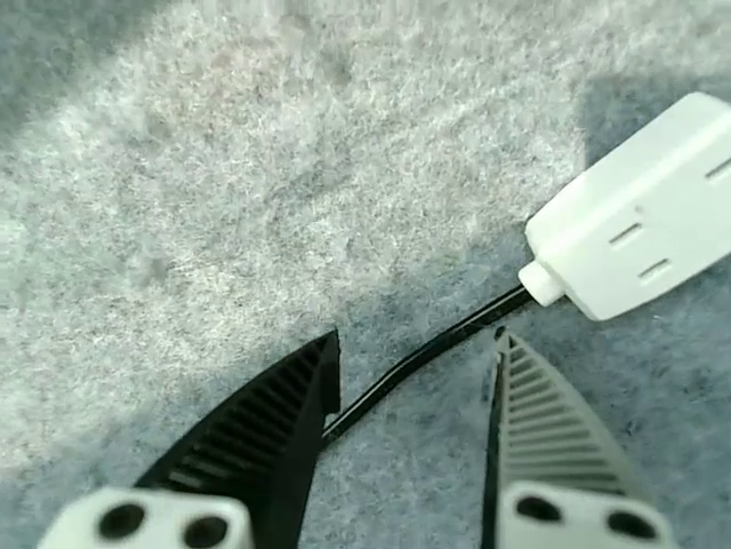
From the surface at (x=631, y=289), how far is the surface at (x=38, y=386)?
Just about 6.7in.
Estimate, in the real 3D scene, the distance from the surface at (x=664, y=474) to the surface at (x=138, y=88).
approx 7.6in
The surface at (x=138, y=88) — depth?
Close to 4.8in.
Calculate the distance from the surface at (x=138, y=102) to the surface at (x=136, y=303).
That's roughly 2.2in.
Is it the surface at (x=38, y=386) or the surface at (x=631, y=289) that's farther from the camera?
The more distant is the surface at (x=38, y=386).
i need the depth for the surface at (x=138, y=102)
Around 4.8in.
